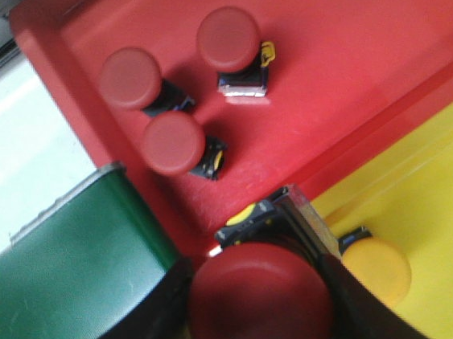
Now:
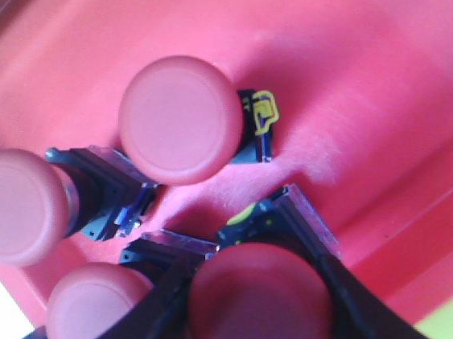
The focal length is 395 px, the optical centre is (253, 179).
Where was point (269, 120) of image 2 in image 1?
[269, 59]
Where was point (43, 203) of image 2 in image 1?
[149, 75]
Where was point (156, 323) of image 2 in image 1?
on the gripper
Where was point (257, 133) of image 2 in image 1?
[261, 66]
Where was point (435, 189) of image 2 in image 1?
[361, 118]
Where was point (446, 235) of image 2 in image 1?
[362, 135]
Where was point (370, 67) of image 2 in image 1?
[329, 44]
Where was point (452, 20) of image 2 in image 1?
[376, 22]
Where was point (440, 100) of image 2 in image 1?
[367, 66]
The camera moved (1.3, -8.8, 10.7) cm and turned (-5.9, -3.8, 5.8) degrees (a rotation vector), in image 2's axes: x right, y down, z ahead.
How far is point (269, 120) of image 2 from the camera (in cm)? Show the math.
In image 1: (269, 59)
Lens distortion: small
Corrected for the turn = (269, 59) rotated by (5.9, 3.8, -5.8) degrees = (282, 10)
Disparity in y = 10 − 120 = -110 px
Pixels from centre = 10 − 179 = -169 px
Depth = (focal length × move down − pixels from centre × move ahead) / disparity = (395 × (-8.8) − (-169) × 10.7) / (-110) = (-3476 − (-1808.3)) / (-110) = -1667.7 / (-110) = 15.2 cm
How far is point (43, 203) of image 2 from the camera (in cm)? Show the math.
In image 1: (149, 75)
Lens distortion: small
Corrected for the turn = (149, 75) rotated by (5.9, 3.8, -5.8) degrees = (162, 42)
Disparity in y = 42 − 203 = -161 px
Pixels from centre = 42 − 179 = -137 px
Depth = (focal length × move down − pixels from centre × move ahead) / disparity = (395 × (-8.8) − (-137) × 10.7) / (-161) = (-3476 − (-1465.9)) / (-161) = -2010.1 / (-161) = 12.5 cm
